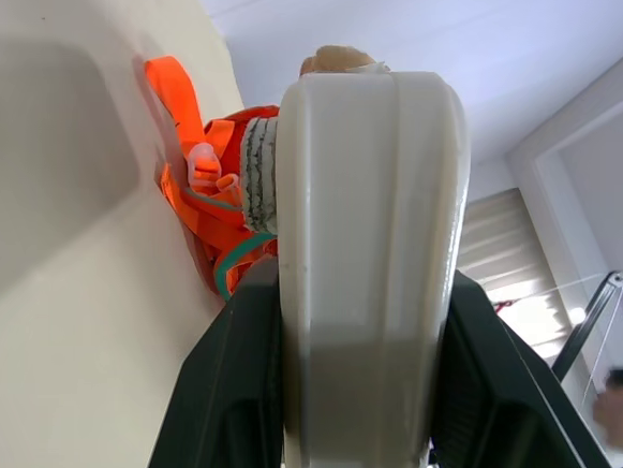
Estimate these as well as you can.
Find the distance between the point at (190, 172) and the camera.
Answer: ~27.0 cm
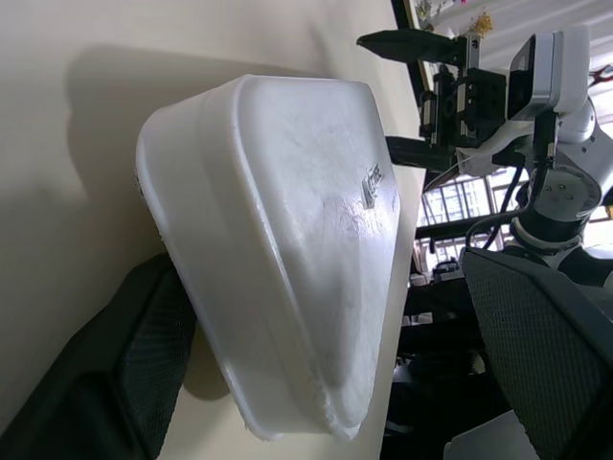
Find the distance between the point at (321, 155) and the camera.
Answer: ~10.1 cm
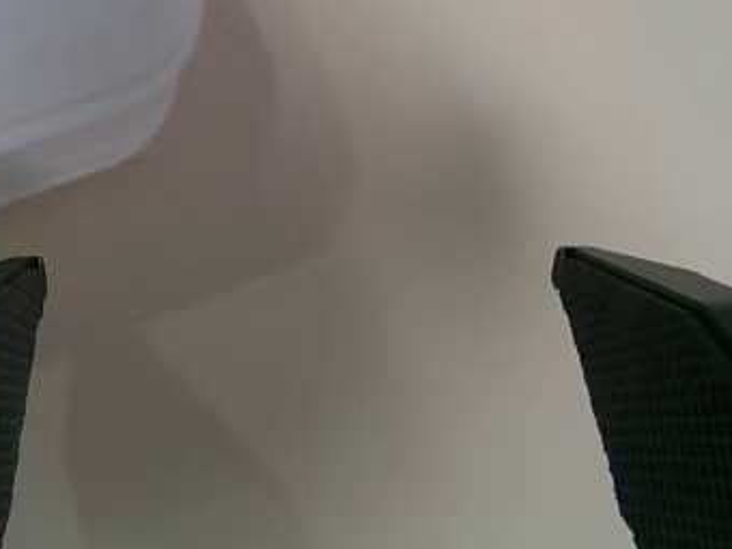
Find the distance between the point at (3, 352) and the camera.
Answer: ~8.2 cm
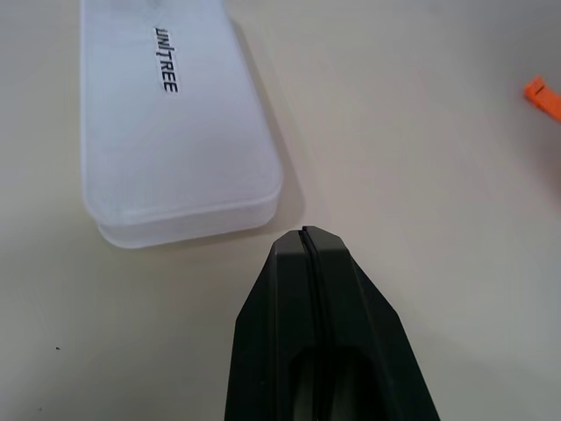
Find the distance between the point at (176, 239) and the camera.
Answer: ~12.7 cm
